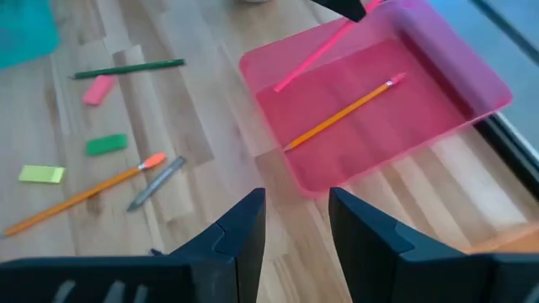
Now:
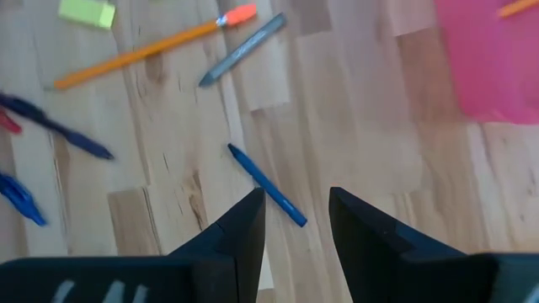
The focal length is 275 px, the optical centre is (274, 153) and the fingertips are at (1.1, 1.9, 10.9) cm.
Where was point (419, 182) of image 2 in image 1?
[286, 247]
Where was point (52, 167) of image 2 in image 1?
out of view
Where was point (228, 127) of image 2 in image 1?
[150, 236]
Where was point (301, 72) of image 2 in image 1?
[199, 189]
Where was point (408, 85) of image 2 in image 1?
[267, 184]
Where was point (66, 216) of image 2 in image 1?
out of view
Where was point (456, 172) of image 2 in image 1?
[308, 235]
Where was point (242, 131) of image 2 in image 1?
[161, 238]
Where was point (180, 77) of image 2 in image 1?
[114, 207]
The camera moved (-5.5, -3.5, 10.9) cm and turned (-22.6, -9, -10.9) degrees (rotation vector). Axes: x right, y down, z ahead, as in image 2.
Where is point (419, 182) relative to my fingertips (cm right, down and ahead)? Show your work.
Same point in image 1: (286, 247)
Lens distortion: small
Corrected for the turn = (286, 247) rotated by (22.6, 9, 10.9) degrees = (321, 141)
Disparity in x = 321 - 419 = -98 px
Pixels from centre = 321 - 274 = 47 px
Depth = (focal length × move right - pixels from centre × move ahead) / disparity = (275 × (-5.5) - 47 × 10.9) / (-98) = (-1512.5 - 512.3) / (-98) = -2024.8 / (-98) = 20.7 cm
Right of the camera = (x - centre x) × depth / focal length = (419 - 274) × 20.7 / 275 = 10.9 cm
Down from the camera = (y - centre y) × depth / focal length = (182 - 153) × 20.7 / 275 = 2.2 cm
From the fingertips = (right, down, depth) - fingertips = (10.9, 2.2, 20.7) - (1.1, 1.9, 10.9) = (9.8, 0.3, 9.8) cm
Between the fingers? no
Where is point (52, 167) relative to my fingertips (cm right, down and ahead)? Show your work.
Same point in image 1: out of view, so can't triangulate
Estimated depth ≈ 24.6 cm
Right of the camera ≈ -20.2 cm
Down from the camera ≈ 1.3 cm
From the fingertips = (right, down, depth) - fingertips = (-20.2, 1.3, 24.6) - (1.1, 1.9, 10.9) = (-21.3, -0.6, 13.7) cm
Between the fingers? no
